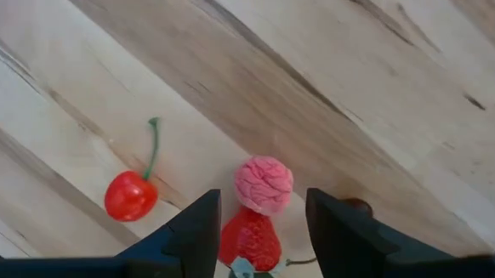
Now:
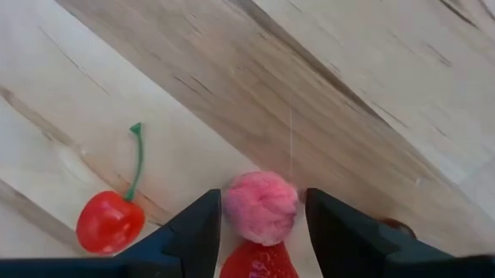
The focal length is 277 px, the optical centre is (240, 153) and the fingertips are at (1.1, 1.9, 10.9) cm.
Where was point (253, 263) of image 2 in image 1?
[242, 229]
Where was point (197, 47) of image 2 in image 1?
[202, 58]
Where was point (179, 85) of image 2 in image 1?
[187, 88]
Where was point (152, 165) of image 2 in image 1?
[165, 151]
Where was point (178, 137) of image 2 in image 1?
[186, 129]
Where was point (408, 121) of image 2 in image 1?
[368, 120]
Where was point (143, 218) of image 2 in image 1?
[156, 195]
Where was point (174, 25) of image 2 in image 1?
[184, 41]
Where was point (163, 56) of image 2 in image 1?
[176, 65]
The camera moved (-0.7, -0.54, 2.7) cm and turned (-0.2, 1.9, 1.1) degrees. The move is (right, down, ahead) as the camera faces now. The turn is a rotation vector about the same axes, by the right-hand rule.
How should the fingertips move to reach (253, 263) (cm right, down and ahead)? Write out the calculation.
In image 1: (242, 229)
Lens distortion: small
With the camera's turn undone = (242, 229) rotated by (0.2, -1.9, -1.1) degrees = (234, 228)
Shift in y = 228 - 263 = -35 px
Pixels from centre = 228 - 153 = 75 px
Depth = (focal length * move down - pixels from centre * move ahead) / shift = (277 * (-0.54) - 75 * 2.7) / (-35) = (-149.58 - 202.5) / (-35) = -352.08 / (-35) = 10.1 cm
Right of the camera = (x - centre x) * depth / focal length = (253 - 240) * 10.1 / 277 = 0.5 cm
Down from the camera = (y - centre y) * depth / focal length = (263 - 153) * 10.1 / 277 = 4.0 cm
Offset = (right, down, depth) - fingertips = (0.5, 4.0, 10.1) - (1.1, 1.9, 10.9) = (-0.6, 2.1, -0.8) cm
Would the fingertips close on that exact spot? maybe
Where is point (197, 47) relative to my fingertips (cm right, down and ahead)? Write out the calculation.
In image 1: (202, 58)
Lens distortion: small, but the point shifts too little to triangulate reliably
Depth ~ 9.7 cm
Right of the camera = (x - centre x) * depth / focal length = (197 - 240) * 9.7 / 277 = -1.5 cm
Down from the camera = (y - centre y) * depth / focal length = (47 - 153) * 9.7 / 277 = -3.7 cm
Offset = (right, down, depth) - fingertips = (-1.5, -3.7, 9.7) - (1.1, 1.9, 10.9) = (-2.6, -5.6, -1.2) cm
Would the fingertips close on that exact spot? no
